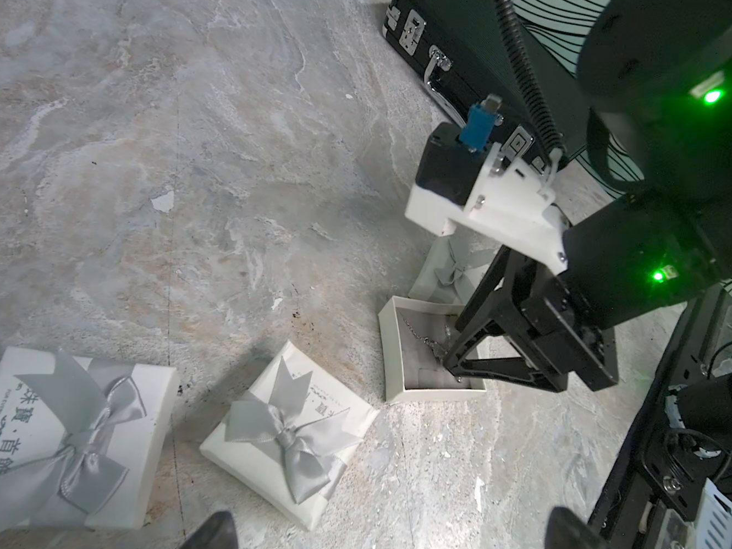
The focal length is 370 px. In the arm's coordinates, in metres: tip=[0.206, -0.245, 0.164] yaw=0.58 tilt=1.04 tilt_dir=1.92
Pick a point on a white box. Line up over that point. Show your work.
White box: pixel (406, 353)
Going straight down, the gripper lands at: (300, 533)
Gap right in the image ~ 0.074 m
Gap up in the image ~ 0.121 m
Image right, in the arm's axes = (cos(yaw), sin(yaw)) = (cos(0.58), sin(0.58)) = (0.836, 0.548)
Image up, in the arm's axes = (-sin(yaw), cos(yaw)) = (-0.548, 0.836)
Move = gap right * image right + gap up * image up = 0.074 * (0.836, 0.548) + 0.121 * (-0.548, 0.836) = (-0.004, 0.142) m
Goal = tip + move = (0.206, -0.245) + (-0.004, 0.142) = (0.202, -0.103) m
Length of the move = sqrt((-0.004)**2 + 0.142**2) = 0.142 m
Lined up to begin with (within 0.02 m)? 0.142 >= 0.02, so no
